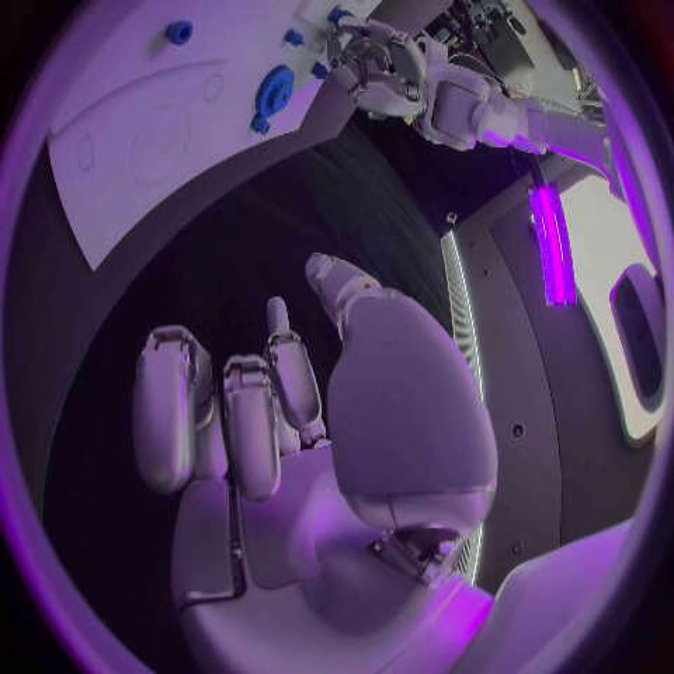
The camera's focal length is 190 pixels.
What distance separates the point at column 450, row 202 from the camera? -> Depth: 7.5 feet.
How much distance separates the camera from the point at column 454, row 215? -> Close to 7.8 feet.
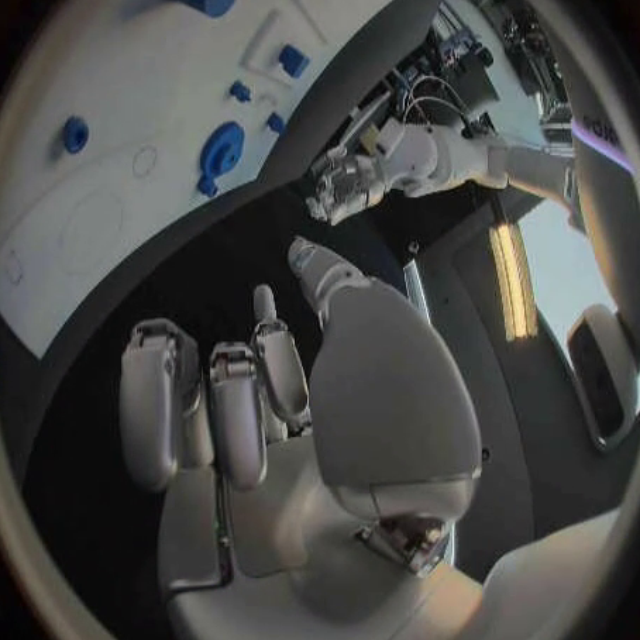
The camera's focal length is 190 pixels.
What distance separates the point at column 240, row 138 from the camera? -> Depth: 0.6 feet.
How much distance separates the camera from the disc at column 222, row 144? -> Close to 0.5 feet.
